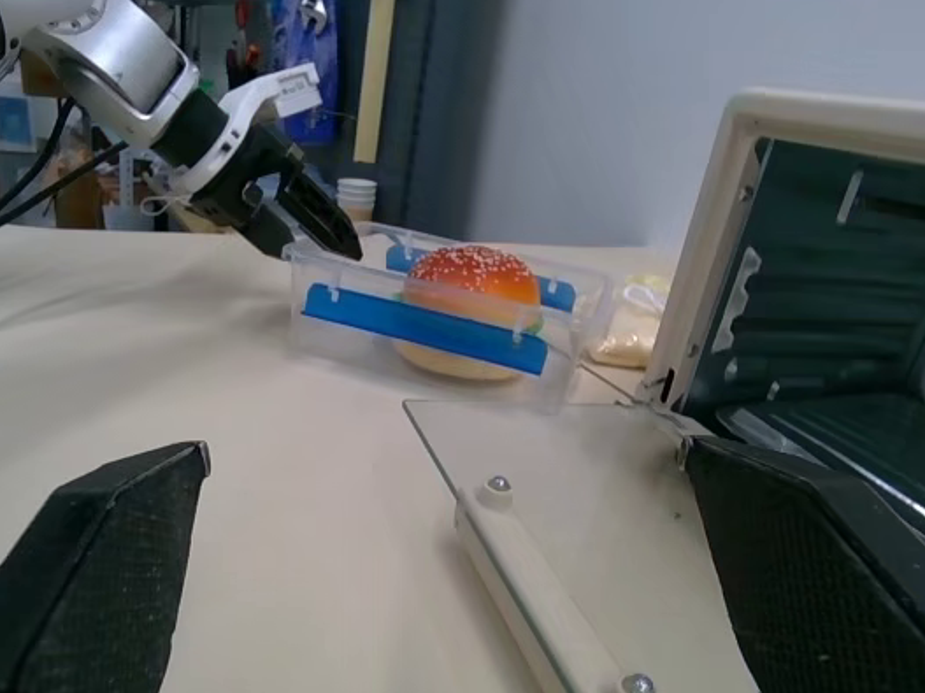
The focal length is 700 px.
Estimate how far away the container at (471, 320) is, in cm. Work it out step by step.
Physical size ≈ 17.2 cm
Edge pixels: (294, 282), (582, 345)
Apparent size = √((582 - 294)² + (345 - 282)²) = 295 px
Distance from the camera = focal length · physical size / apparent size = 700 · 17.2 / 295 = 40.8 cm
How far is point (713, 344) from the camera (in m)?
0.363
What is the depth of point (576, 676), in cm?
19.4
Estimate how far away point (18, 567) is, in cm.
6.4
